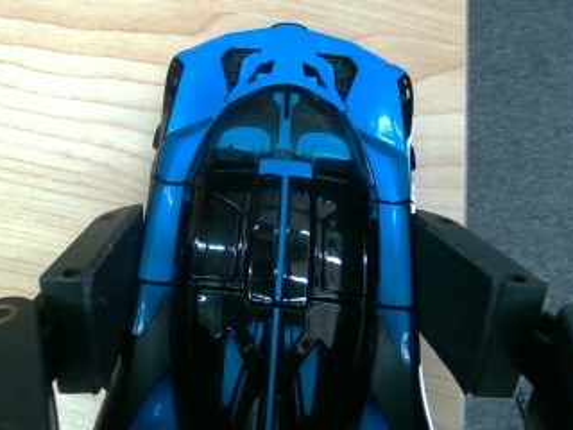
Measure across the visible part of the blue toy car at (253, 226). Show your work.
Physical span ≈ 5.6 cm
Endpoints: (145, 228), (408, 225)
Apparent span = √((408 - 145)² + (228 - 225)²) = 263 px
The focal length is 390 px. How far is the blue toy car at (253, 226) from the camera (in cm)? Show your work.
Depth = focal length × physical span / apparent span = 390 × 5.6 / 263 = 8.3 cm
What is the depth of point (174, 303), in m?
0.08
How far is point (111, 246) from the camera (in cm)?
7.2
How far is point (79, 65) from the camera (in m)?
0.14
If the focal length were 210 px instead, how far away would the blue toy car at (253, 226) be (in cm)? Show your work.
Depth = focal length × physical span / apparent span = 210 × 5.6 / 263 = 4.5 cm
